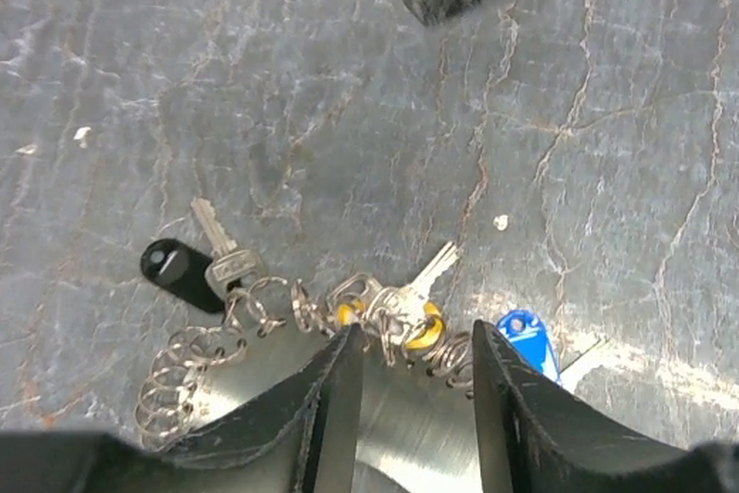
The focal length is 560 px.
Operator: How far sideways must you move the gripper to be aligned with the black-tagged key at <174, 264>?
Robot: Left 109 millimeters
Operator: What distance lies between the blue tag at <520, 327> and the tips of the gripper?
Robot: 106 millimeters
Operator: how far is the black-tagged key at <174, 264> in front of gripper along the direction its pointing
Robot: 77 millimeters
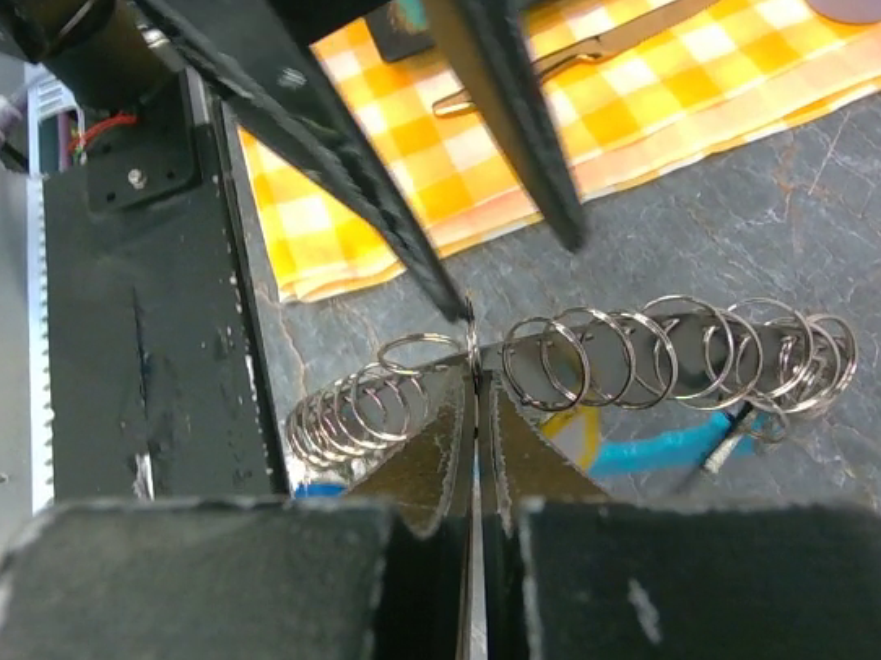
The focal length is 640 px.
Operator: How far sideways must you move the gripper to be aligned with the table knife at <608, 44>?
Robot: Right 78 millimeters
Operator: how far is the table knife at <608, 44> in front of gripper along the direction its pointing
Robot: 289 millimeters
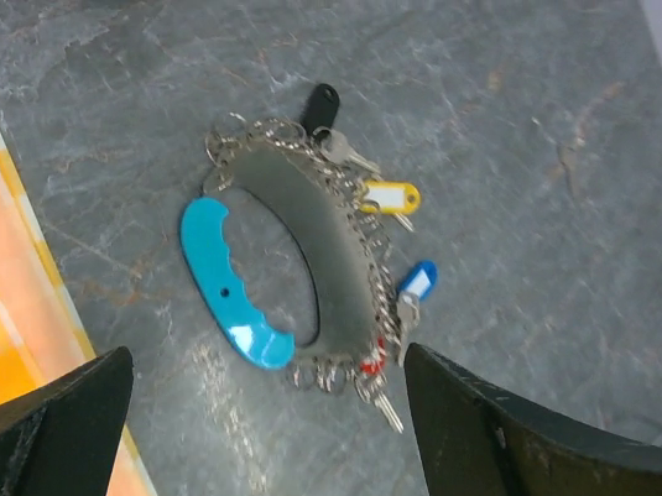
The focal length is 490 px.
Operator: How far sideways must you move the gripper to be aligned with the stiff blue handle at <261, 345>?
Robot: Left 5 millimeters
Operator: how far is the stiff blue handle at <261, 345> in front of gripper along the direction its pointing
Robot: 89 millimeters
